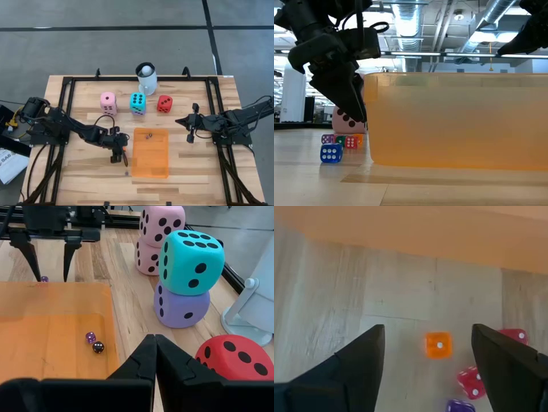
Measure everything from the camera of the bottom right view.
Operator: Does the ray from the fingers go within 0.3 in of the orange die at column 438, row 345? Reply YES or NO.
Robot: NO.
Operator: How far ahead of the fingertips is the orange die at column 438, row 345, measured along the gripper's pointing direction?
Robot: About 1.3 cm.
